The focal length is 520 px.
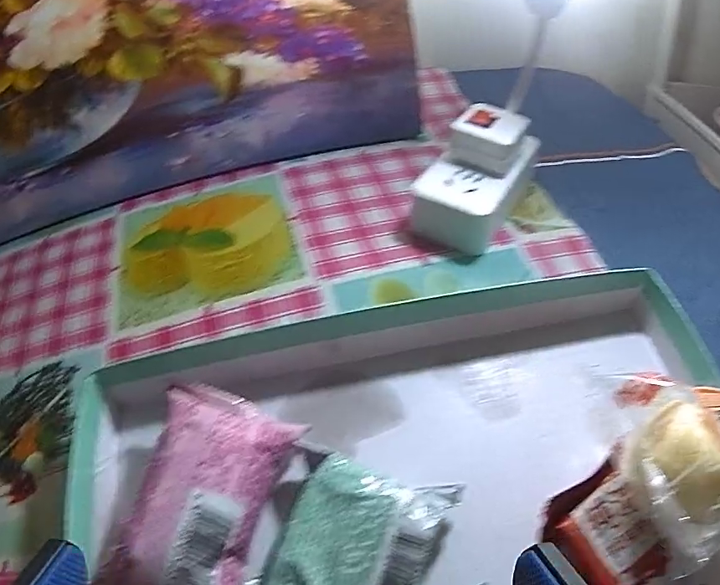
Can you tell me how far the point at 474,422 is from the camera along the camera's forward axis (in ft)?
0.73

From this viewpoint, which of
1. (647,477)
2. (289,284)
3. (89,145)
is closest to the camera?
(647,477)

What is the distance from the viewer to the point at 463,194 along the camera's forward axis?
0.29 metres

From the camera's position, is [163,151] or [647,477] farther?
[163,151]

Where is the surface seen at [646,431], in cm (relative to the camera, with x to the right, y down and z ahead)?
(10.5, 4.4, 16.0)

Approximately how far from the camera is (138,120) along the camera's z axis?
33.3 centimetres

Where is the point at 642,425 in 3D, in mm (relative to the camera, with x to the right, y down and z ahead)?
(104, 43, 162)

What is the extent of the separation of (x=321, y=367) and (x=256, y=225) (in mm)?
125

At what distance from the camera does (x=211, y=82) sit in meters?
0.33

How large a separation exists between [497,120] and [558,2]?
0.09 m

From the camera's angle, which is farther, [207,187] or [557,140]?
[557,140]

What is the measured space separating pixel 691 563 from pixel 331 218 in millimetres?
271

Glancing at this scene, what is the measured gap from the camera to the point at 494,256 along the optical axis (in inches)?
11.71

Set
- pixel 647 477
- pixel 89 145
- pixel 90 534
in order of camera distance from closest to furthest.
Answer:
pixel 647 477 < pixel 90 534 < pixel 89 145

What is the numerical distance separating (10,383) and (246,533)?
0.19 metres

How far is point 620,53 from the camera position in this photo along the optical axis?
1.625 feet

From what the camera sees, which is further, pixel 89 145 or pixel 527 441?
pixel 89 145

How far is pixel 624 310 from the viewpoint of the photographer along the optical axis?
26.3cm

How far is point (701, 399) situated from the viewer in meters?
0.16

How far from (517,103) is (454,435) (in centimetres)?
23.9

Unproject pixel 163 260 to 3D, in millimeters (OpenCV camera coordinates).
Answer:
(-123, -23, 310)

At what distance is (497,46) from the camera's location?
48.0cm

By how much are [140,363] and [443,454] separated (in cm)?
14.3
